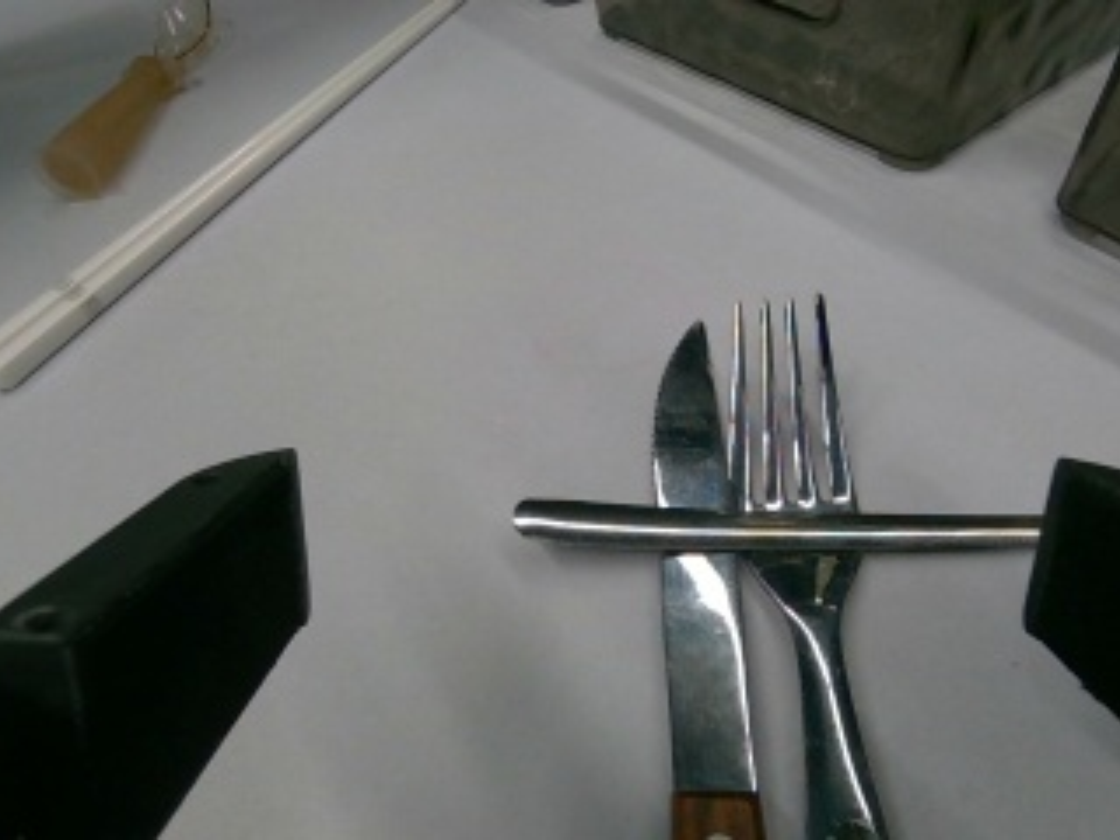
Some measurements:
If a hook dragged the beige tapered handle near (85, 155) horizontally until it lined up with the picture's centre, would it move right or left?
right

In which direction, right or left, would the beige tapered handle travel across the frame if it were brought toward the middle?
right

